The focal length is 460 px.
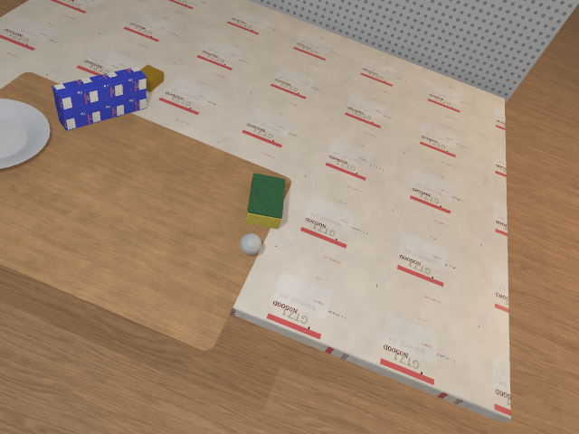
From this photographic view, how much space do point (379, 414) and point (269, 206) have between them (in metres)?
0.84

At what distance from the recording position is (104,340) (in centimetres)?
132.0

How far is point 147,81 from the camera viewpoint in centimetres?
104.8

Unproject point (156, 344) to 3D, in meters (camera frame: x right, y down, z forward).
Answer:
(-0.390, 0.374, 1.348)

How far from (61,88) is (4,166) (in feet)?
0.60

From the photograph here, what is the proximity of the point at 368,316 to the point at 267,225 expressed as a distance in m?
0.26

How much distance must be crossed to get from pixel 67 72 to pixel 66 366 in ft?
2.54

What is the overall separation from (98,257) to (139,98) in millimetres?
392

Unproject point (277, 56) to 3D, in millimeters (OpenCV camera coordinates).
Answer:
(-34, -448, 1278)

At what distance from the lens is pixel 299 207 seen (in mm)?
953

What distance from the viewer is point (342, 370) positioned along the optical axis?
1427 millimetres

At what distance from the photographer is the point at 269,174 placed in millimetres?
989

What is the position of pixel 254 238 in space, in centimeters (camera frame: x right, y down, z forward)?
(-6.3, 3.8, 82.7)

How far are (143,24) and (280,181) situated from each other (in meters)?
0.65

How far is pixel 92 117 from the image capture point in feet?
3.12

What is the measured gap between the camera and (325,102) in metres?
1.20

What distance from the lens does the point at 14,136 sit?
0.89 metres

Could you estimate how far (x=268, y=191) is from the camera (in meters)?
0.90
